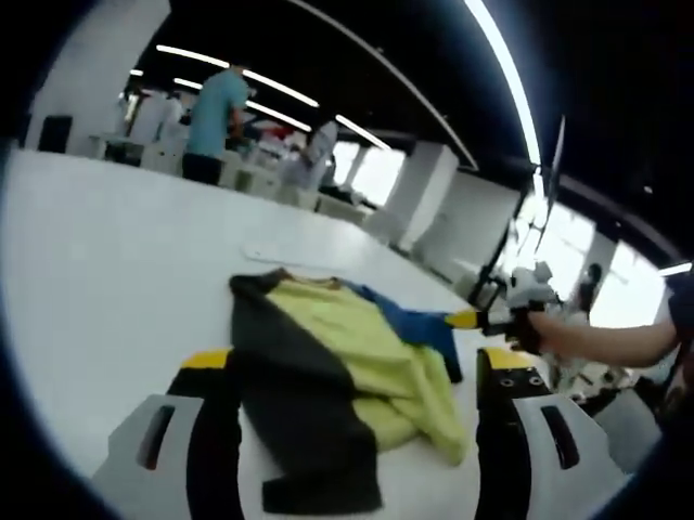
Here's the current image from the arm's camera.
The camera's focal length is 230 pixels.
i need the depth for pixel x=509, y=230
around 846 mm
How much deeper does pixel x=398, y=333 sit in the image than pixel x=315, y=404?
around 187 mm
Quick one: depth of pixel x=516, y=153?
around 2876 mm
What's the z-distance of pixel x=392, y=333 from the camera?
around 356 mm
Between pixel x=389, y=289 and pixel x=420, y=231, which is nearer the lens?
pixel x=389, y=289
